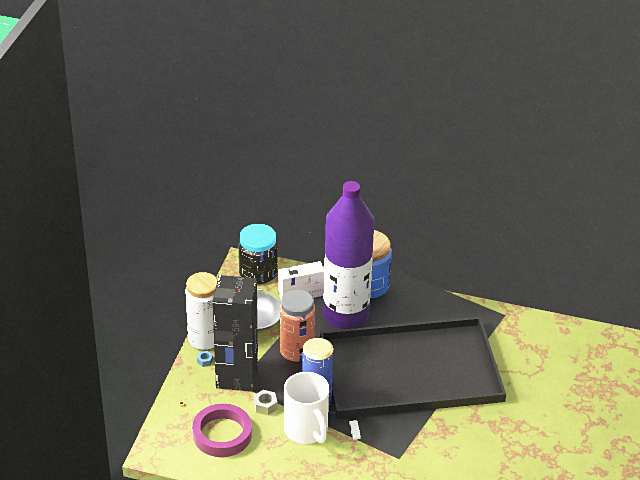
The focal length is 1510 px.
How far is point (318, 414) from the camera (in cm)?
256.8
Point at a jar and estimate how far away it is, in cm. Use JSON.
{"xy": [258, 253], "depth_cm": 288.5}
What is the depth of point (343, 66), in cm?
499.9
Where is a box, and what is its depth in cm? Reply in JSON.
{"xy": [235, 332], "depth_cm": 262.9}
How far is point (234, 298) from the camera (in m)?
2.590
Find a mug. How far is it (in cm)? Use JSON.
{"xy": [306, 408], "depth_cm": 257.3}
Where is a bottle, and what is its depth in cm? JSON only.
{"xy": [348, 260], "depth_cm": 273.6}
